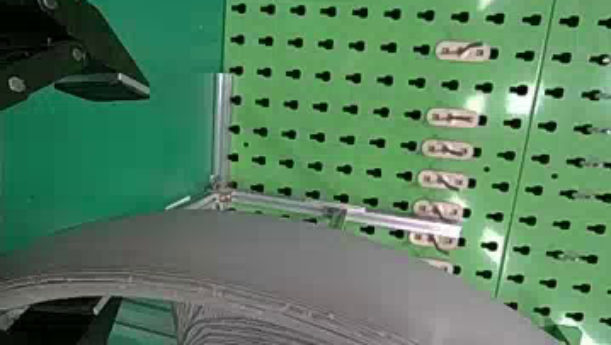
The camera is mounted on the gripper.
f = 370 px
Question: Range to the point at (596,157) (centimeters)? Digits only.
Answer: 51.7

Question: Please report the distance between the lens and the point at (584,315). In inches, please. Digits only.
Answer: 21.8

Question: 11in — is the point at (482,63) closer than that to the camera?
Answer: Nope.

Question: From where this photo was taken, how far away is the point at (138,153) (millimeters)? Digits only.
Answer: 442

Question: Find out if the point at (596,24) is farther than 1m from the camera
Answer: Nope.

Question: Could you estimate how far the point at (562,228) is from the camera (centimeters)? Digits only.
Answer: 54.3

